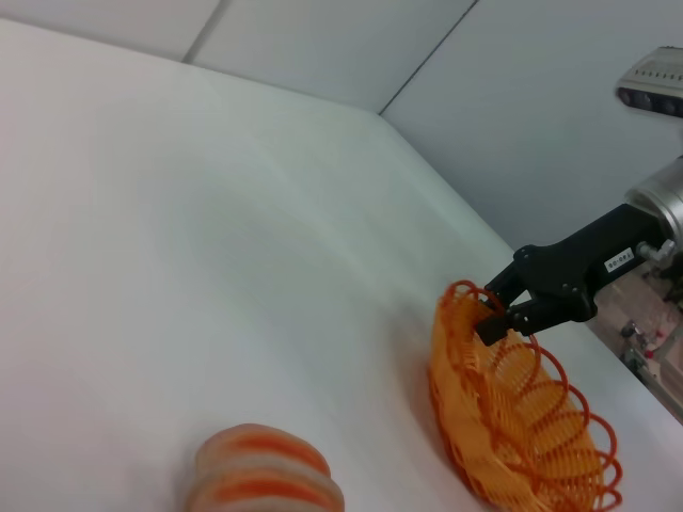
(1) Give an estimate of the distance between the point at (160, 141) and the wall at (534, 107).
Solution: 56.1 cm
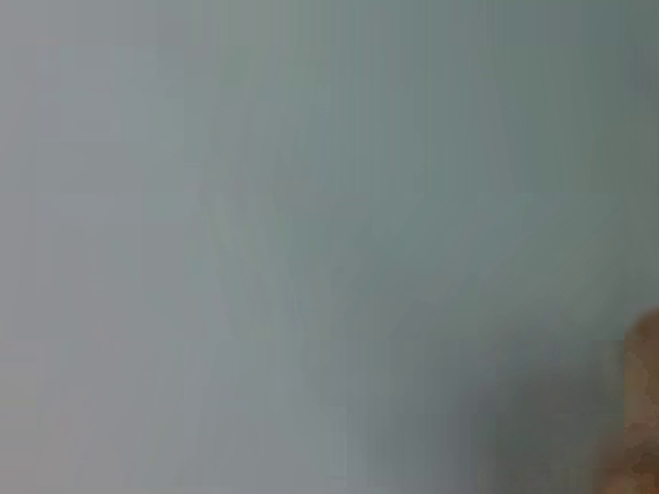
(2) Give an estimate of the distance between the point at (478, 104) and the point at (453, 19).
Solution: 1.8 cm
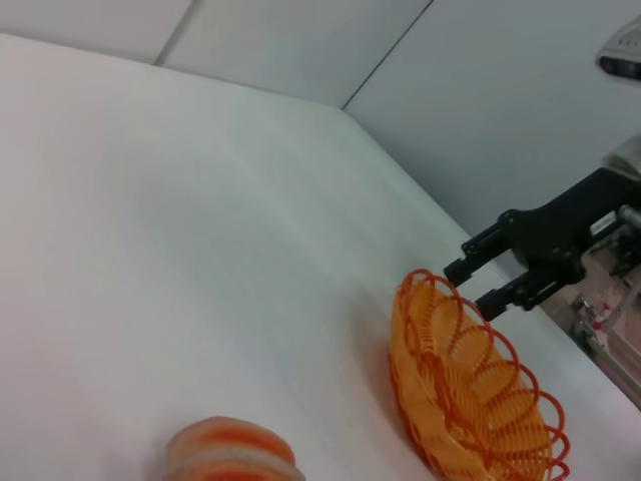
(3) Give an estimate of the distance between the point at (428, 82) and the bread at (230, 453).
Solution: 74.2 cm
